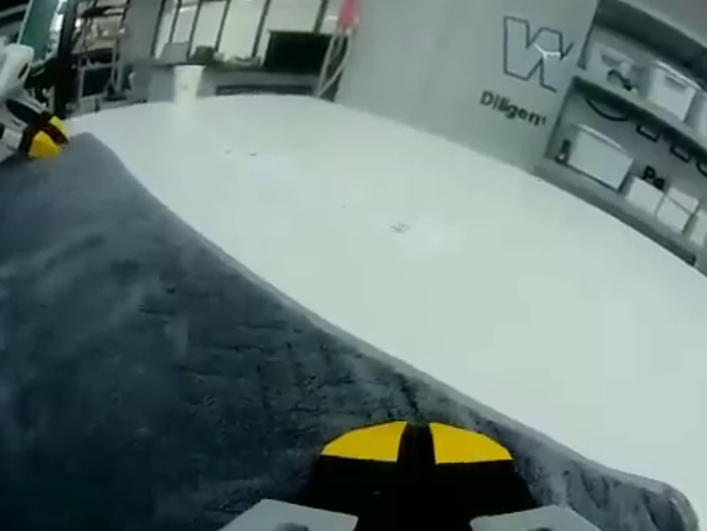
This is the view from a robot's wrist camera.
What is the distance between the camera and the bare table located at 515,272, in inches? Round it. 10
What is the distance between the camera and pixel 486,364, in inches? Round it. 6
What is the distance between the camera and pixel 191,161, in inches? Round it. 13
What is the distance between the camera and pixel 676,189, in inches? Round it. 50
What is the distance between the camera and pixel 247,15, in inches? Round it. 138
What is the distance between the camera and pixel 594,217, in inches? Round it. 21
